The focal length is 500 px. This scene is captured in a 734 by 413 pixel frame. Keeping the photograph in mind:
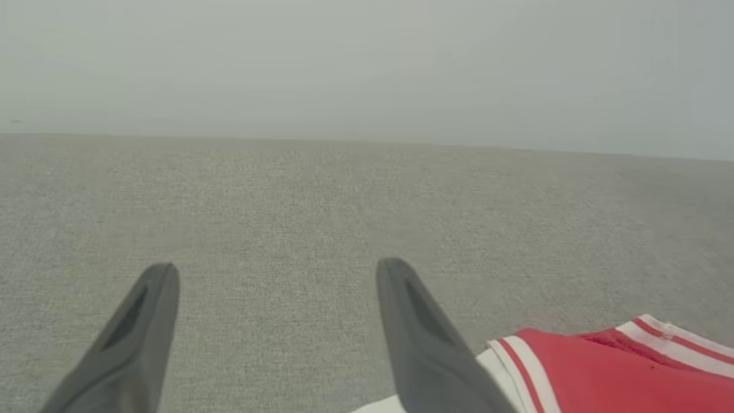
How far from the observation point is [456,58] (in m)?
0.61

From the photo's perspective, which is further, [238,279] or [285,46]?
[285,46]

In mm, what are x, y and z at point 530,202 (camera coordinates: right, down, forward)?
(125, -2, 410)

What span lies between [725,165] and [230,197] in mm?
512

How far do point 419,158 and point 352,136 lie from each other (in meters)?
0.20

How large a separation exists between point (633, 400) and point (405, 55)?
17.54 inches

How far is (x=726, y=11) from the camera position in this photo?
0.65 meters

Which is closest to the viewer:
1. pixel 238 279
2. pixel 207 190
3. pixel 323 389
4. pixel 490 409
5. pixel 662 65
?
pixel 490 409

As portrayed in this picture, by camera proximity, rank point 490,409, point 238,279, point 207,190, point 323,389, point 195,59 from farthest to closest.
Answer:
1. point 195,59
2. point 207,190
3. point 238,279
4. point 323,389
5. point 490,409

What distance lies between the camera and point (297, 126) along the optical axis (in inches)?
24.32

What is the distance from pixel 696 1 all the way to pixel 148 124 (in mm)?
658

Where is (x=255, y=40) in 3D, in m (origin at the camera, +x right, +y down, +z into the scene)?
(-0.124, -0.183, 0.552)

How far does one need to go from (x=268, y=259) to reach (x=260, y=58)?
1.092 feet

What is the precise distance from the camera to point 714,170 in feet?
1.76

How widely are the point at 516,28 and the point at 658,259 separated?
0.34m

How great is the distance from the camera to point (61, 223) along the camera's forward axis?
0.30 m

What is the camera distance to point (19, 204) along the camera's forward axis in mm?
313

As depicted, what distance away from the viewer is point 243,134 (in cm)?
60.8

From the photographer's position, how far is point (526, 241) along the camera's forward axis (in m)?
0.36

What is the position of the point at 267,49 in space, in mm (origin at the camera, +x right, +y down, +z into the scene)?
(-112, -175, 560)

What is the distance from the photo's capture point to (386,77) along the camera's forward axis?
60.7 cm

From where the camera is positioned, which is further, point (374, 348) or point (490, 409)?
point (374, 348)

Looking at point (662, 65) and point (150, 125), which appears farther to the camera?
point (662, 65)
